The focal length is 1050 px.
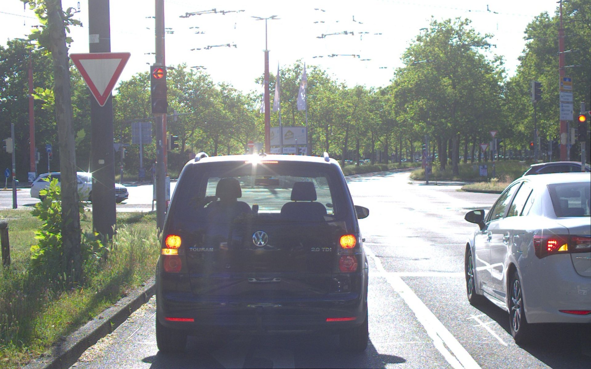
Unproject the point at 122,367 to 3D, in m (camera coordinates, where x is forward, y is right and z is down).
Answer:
(8.06, -1.31, 1.42)

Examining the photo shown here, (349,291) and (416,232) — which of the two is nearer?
(349,291)

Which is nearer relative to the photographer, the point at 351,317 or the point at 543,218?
the point at 351,317

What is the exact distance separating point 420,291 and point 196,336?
522 cm

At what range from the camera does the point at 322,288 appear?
799 centimetres

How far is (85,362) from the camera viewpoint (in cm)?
818

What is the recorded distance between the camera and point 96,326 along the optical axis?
9.41 m

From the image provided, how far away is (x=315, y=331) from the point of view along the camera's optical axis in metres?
7.95

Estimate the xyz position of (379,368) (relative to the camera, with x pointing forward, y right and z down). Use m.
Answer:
(8.09, 0.66, 1.43)

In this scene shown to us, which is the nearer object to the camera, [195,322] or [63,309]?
[195,322]

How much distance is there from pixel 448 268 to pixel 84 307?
24.2 ft

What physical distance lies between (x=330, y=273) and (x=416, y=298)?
4629 millimetres

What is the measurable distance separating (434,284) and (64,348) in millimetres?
6705

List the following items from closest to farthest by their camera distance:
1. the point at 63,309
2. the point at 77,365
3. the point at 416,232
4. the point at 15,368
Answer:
the point at 15,368
the point at 77,365
the point at 63,309
the point at 416,232

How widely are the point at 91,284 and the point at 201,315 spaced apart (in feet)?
14.5

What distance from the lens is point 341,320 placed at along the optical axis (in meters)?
7.95

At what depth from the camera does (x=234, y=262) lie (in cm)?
760

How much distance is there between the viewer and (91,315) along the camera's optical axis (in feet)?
31.8

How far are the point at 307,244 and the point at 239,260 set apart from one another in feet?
1.75

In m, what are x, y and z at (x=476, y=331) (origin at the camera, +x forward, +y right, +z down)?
(9.79, 1.70, 1.40)

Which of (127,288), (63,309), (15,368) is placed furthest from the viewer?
(127,288)

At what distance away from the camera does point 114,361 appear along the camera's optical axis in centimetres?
833

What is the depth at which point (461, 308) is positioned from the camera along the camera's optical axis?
11392 millimetres
